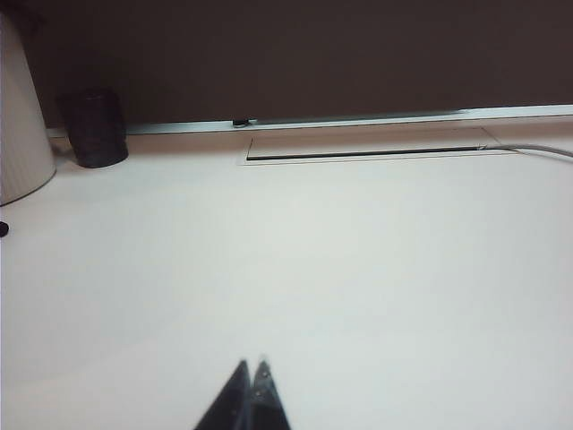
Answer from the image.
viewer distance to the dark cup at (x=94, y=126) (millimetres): 586
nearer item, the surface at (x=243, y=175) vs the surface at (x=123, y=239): surface at (x=123, y=239)
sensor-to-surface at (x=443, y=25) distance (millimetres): 615
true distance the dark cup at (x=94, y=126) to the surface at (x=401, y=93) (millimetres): 479
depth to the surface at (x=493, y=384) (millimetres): 260
